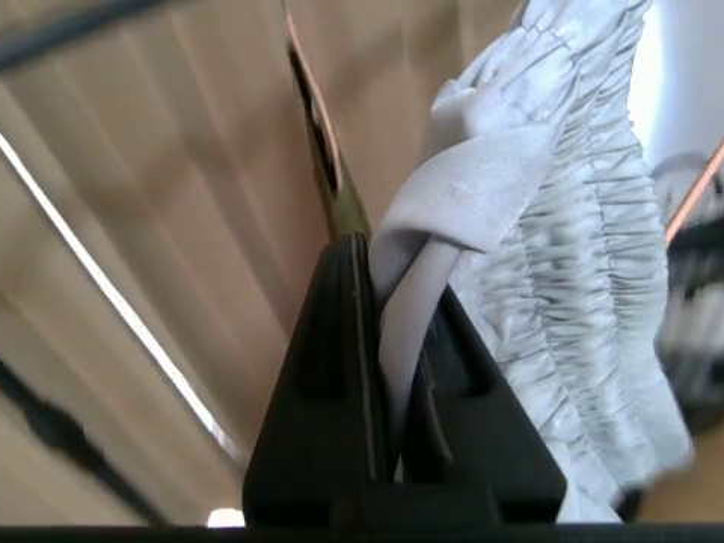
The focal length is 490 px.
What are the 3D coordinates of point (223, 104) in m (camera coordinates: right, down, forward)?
(-0.178, -0.215, 0.623)

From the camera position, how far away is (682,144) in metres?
1.30

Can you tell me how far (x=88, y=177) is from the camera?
1.824 ft

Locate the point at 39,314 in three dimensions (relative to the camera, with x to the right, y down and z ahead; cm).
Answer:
(-39.9, 5.3, 58.3)

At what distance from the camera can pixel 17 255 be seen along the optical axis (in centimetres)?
54.0

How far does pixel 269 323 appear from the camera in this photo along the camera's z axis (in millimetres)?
824

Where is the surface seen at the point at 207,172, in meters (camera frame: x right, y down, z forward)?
(-0.206, -0.132, 0.642)

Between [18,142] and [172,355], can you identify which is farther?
[172,355]

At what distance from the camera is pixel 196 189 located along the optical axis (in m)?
0.64

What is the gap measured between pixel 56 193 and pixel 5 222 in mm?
61

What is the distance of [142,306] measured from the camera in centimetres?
66.1

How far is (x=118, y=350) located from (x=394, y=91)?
582 mm

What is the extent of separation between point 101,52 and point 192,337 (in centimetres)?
40.5

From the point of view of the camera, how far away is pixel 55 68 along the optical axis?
0.50m

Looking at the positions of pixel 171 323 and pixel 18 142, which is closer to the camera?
pixel 18 142

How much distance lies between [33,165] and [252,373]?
47.1cm

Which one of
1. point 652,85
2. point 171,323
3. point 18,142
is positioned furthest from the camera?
point 652,85

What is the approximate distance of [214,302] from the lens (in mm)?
735

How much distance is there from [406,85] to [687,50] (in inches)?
30.45

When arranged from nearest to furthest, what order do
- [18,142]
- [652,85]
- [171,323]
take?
[18,142]
[171,323]
[652,85]

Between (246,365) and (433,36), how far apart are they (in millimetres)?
628

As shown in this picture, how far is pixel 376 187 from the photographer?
0.89 meters

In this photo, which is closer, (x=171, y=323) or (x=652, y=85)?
(x=171, y=323)
